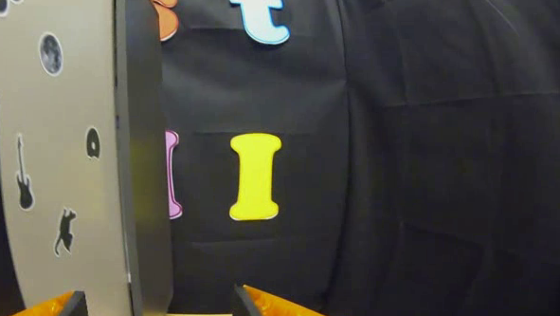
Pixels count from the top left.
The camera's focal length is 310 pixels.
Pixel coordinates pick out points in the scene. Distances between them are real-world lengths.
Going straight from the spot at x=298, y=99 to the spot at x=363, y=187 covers 13.0 inches.
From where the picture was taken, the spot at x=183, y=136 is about 30.3 inches away.
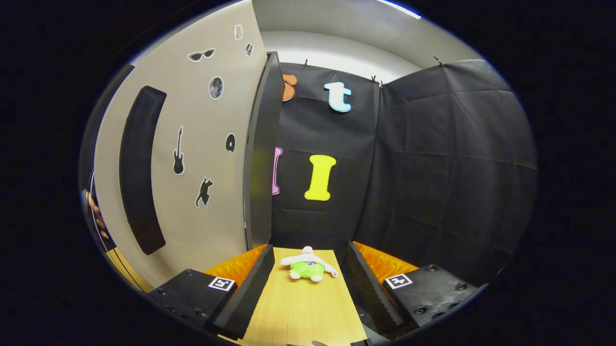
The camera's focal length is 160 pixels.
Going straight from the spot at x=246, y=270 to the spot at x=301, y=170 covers 27.3 inches.
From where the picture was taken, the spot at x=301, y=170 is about 30.4 inches away.
